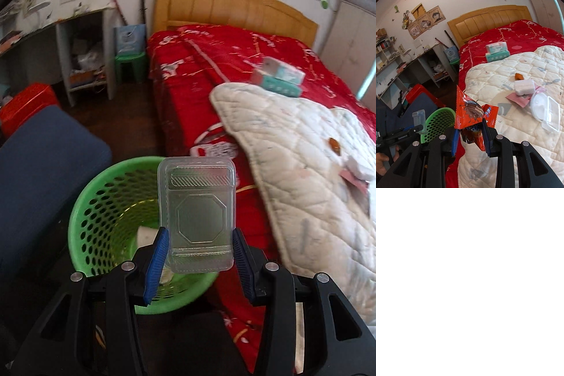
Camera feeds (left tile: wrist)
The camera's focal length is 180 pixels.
- I'm trying to figure out if the green basket @ (97,200) or point (106,235) is closer to the camera. Which?
- Going with the green basket @ (97,200).
- I'm trying to figure out if point (183,119) or point (316,287) is closer to the camera. Which?
- Going with point (316,287).
- I'm trying to figure out if point (54,174) or point (190,121) is closer to the camera. Which?
- Going with point (54,174).
- I'm trying to figure out if point (193,76) or point (130,257) is closer to the camera. Which?
- Going with point (130,257).
- distance the green basket @ (97,200) and point (54,174)
No need to be exact.
- That's roughly 13 cm.
